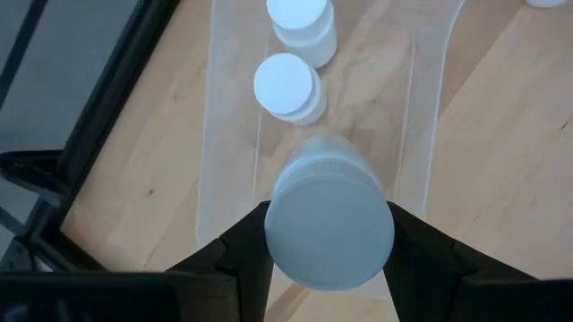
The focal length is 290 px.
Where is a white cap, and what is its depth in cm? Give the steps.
Position in the image: (289, 93)
Endpoints: (269, 111), (311, 69)
Span in pixels = √((311 − 269)² + (111 − 69)²) = 59 px
True span ≈ 3.6 cm
Distance = focal length × true span ÷ span in pixels = 290 × 3.6 ÷ 59 = 17.7 cm
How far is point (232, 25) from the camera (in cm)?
25.2
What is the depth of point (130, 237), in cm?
28.3
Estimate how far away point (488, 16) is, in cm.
21.5
